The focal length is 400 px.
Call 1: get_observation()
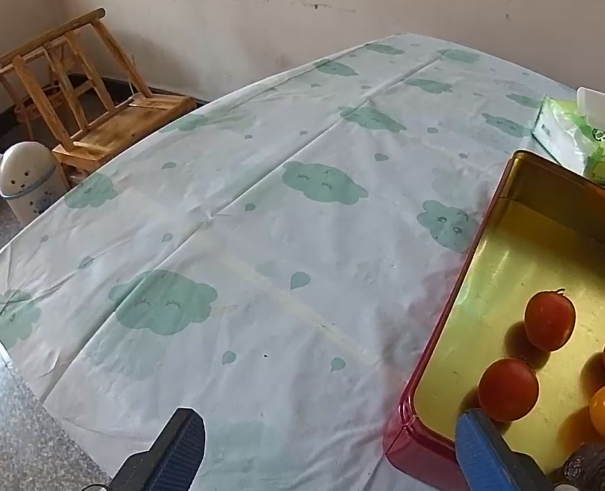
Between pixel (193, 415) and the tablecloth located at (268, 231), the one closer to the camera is pixel (193, 415).
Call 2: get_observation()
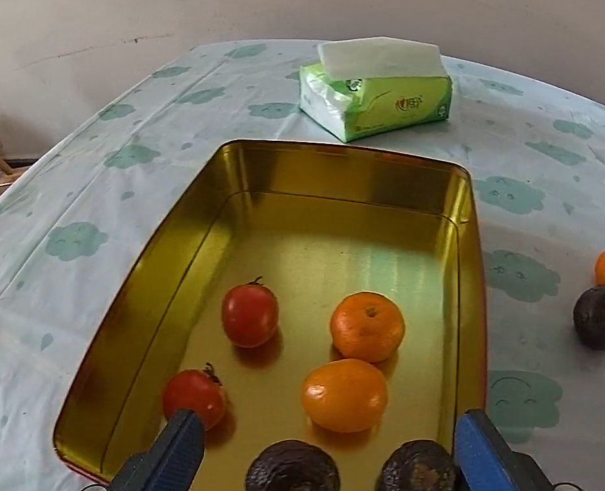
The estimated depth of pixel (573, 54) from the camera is 623mm.
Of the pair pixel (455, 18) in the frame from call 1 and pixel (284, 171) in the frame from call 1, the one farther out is pixel (455, 18) in the frame from call 1.
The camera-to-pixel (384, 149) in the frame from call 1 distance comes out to 340mm.
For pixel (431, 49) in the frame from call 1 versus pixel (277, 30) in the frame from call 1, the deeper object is pixel (277, 30) in the frame from call 1.
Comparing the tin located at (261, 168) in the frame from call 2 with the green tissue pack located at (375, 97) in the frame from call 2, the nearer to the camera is the tin.
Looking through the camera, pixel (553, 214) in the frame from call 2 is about 288mm away.
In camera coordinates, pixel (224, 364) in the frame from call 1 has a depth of 195mm.
